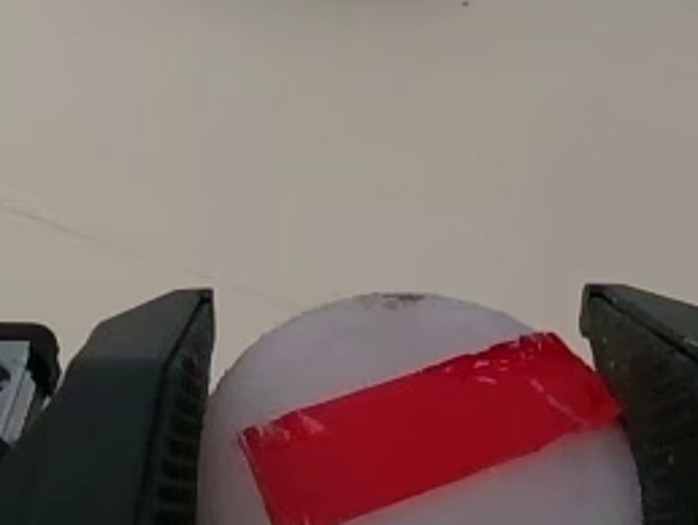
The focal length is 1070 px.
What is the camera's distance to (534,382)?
0.294 ft

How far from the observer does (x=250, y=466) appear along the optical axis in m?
0.085

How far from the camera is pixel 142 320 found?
0.091m

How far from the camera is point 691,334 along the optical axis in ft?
0.282

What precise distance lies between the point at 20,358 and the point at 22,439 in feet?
0.273

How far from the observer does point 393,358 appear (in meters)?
0.092

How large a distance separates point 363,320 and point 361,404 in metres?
0.011

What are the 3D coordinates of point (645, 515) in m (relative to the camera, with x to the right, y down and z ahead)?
(0.024, 0.020, 0.088)

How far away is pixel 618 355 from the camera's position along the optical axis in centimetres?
9.6

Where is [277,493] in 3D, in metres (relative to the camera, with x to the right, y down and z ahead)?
(-0.006, 0.018, 0.083)

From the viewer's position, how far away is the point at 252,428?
0.288 ft

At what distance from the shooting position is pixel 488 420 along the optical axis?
8.7 cm

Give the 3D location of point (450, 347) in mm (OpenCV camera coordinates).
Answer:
(9, 7, 93)

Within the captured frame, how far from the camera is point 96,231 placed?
411 millimetres
